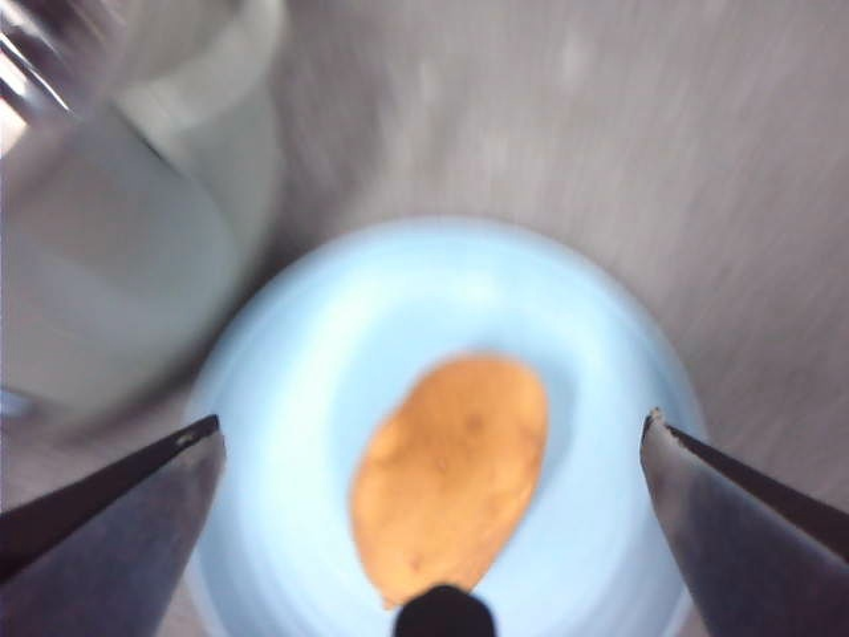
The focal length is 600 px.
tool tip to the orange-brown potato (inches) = 2.6
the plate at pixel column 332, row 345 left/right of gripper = left
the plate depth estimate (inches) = 10.5
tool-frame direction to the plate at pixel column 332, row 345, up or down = down
